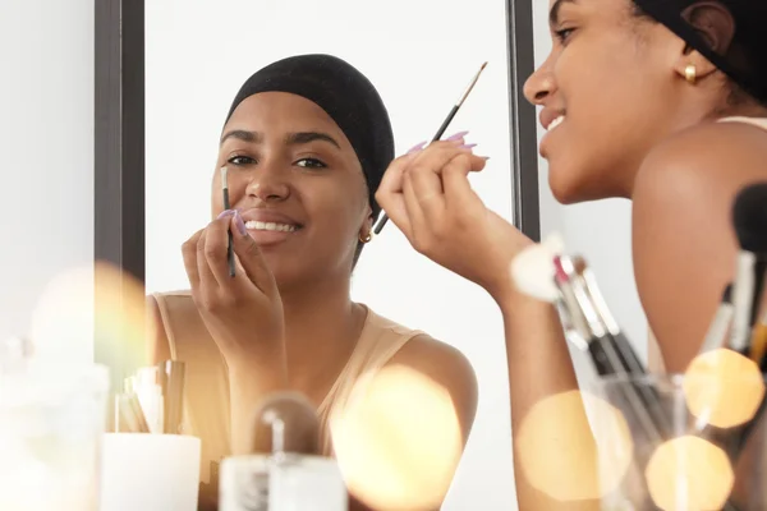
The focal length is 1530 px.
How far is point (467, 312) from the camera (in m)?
1.41
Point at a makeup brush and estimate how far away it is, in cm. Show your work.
Location: (609, 344)
Edge pixels: (559, 256), (662, 438)
Size in pixels = √((662 − 559)² + (438 − 256)²) = 209 px
Real size ≈ 14.5 cm
Distance = focal length × real size ÷ size in pixels = 1530 × 14.5 ÷ 209 = 106.1 cm
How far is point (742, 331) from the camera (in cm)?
102.0
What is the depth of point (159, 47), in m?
1.45
